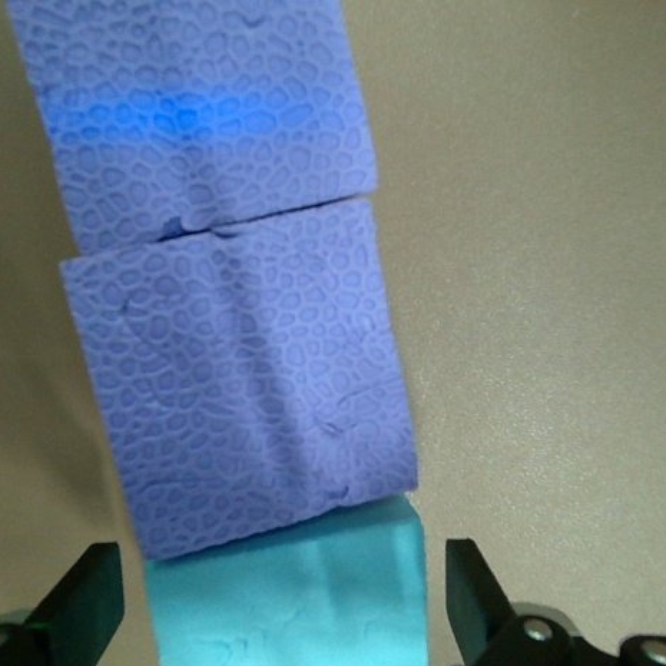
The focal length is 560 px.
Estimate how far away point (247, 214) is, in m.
0.104
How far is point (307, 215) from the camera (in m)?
0.105
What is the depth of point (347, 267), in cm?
10.8
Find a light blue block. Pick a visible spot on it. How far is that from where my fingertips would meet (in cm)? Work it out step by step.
Where the fingertips would meet: at (284, 547), depth ≈ 16.4 cm
Light blue block: at (315, 602), depth ≈ 11.9 cm
Ahead = object depth - fingertip depth = 11.9 - 16.4 = -4.5 cm
Right of the fingertips ≈ 1.0 cm
Down from the fingertips ≈ -0.4 cm
Total distance = √(ahead² + right² + down²) = √((-4.5)² + 1.0² + (-0.4)²) = 4.6 cm
